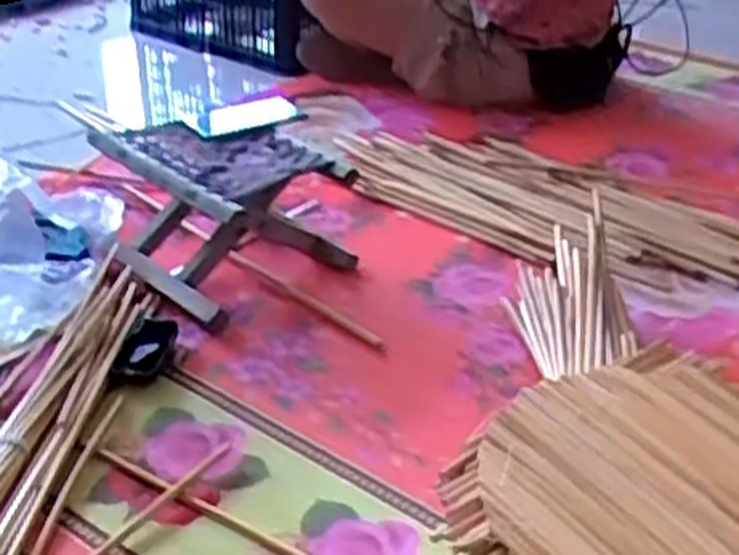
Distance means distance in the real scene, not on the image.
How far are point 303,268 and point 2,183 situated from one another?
0.388 meters

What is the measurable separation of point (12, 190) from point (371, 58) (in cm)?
84.3

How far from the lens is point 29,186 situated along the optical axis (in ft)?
3.662

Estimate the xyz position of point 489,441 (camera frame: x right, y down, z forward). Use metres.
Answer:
(0.106, 0.145, 0.896)

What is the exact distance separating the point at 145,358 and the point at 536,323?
44.8 centimetres

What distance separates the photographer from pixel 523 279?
125.5 centimetres

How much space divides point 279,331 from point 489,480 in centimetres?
42.2

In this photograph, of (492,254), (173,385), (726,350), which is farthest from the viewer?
(492,254)

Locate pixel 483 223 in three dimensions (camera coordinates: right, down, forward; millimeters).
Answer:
(159, -75, 1414)

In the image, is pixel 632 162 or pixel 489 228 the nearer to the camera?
pixel 489 228

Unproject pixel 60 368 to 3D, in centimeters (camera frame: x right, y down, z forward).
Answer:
(-33.4, 9.8, 110.0)

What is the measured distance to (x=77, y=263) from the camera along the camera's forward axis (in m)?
1.193

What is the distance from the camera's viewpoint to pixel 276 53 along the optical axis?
6.473 ft

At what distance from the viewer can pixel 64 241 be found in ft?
4.117

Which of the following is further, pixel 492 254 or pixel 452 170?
pixel 452 170

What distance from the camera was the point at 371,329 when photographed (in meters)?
1.232

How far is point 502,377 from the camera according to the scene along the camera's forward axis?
3.820 feet

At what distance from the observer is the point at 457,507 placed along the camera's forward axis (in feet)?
2.777

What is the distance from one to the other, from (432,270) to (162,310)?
1.162ft

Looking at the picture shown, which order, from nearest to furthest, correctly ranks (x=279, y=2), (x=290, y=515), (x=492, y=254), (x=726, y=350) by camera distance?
(x=290, y=515), (x=726, y=350), (x=492, y=254), (x=279, y=2)

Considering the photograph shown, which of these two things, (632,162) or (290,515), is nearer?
(290,515)

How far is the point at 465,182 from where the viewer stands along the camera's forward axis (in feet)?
4.938

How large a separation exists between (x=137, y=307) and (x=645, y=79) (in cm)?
109.6
